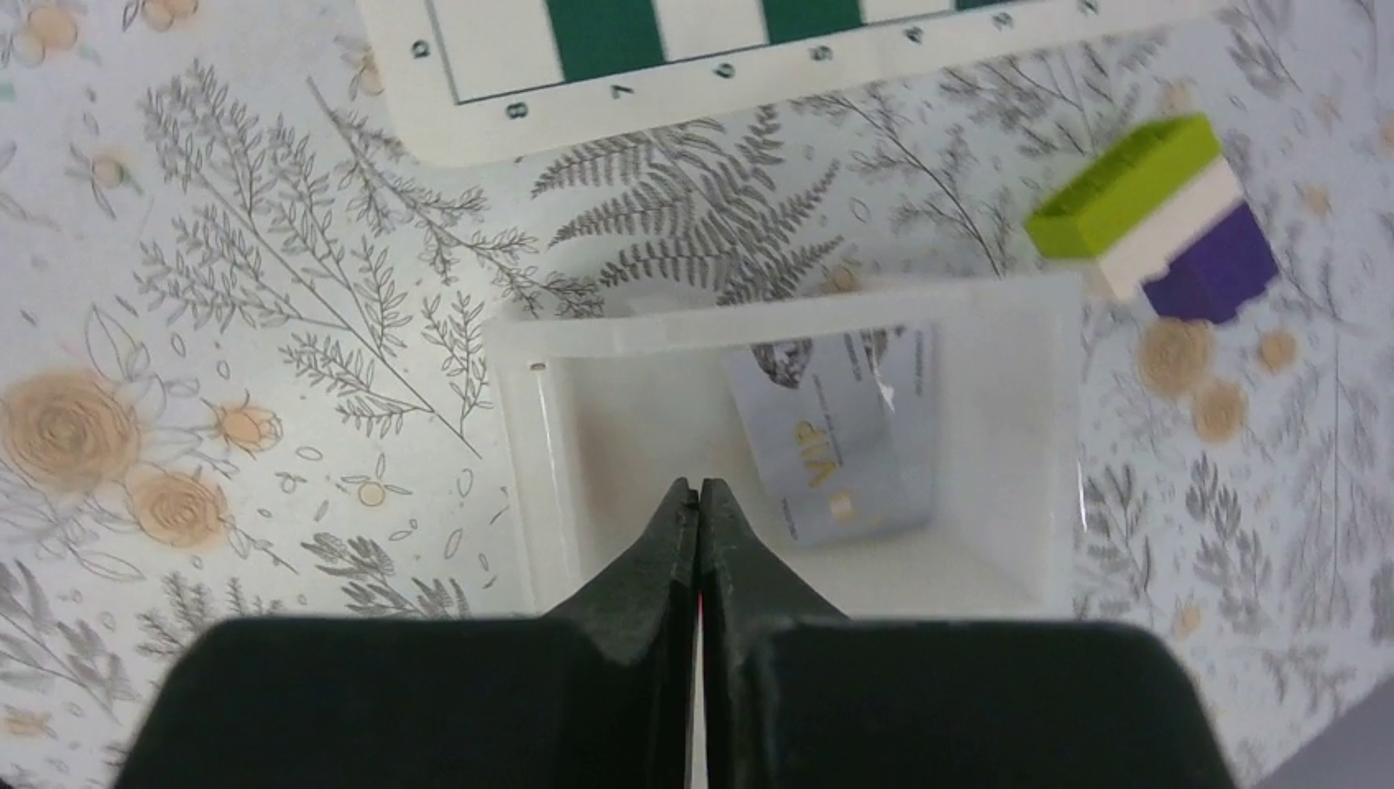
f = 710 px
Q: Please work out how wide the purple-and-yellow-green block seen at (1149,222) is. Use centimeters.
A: 6.7 centimeters.
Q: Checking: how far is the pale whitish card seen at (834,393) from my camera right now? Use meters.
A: 0.276 meters.
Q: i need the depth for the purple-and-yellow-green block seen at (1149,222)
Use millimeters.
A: 264 millimeters.
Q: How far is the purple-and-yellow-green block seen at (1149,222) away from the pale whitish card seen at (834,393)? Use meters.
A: 0.133 meters.
